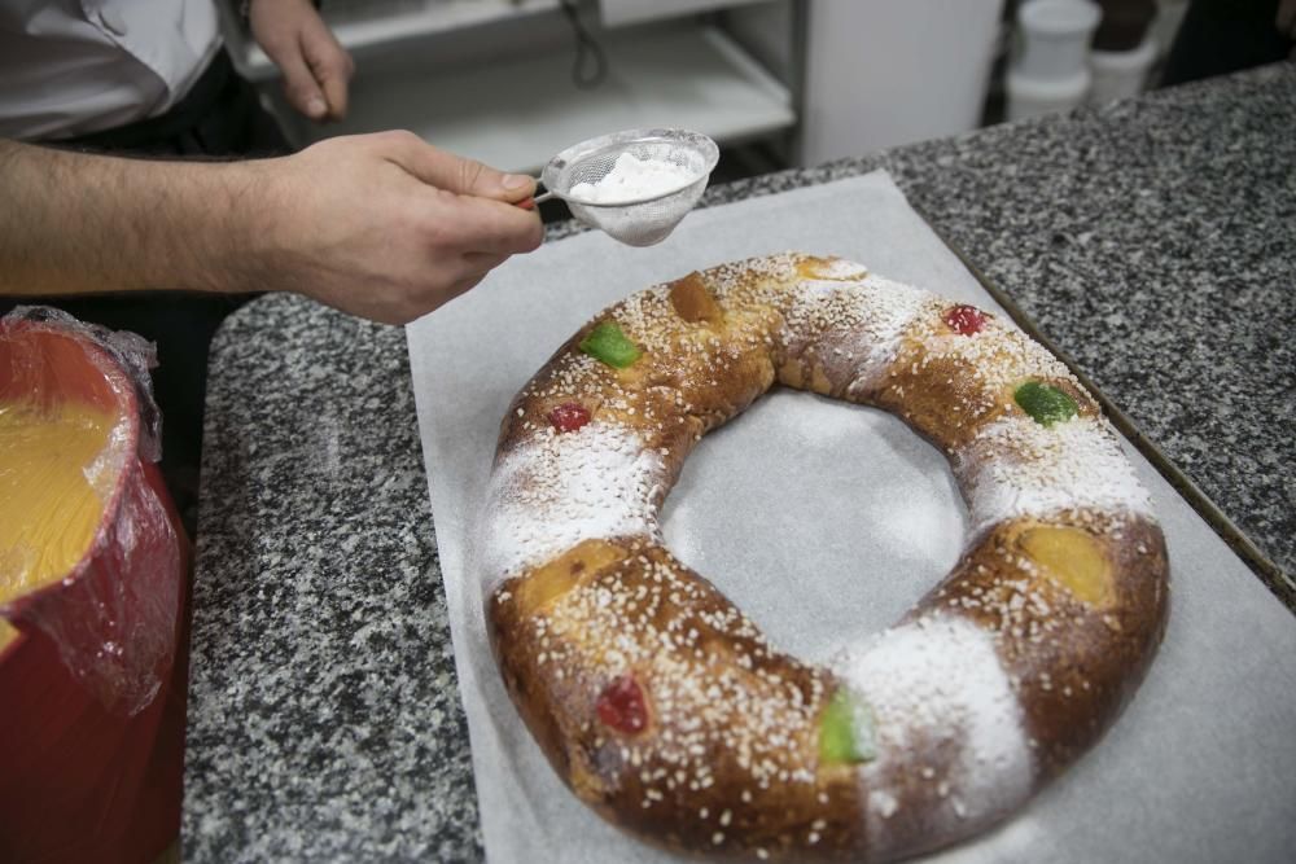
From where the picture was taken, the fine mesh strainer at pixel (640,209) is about 53.8cm away.
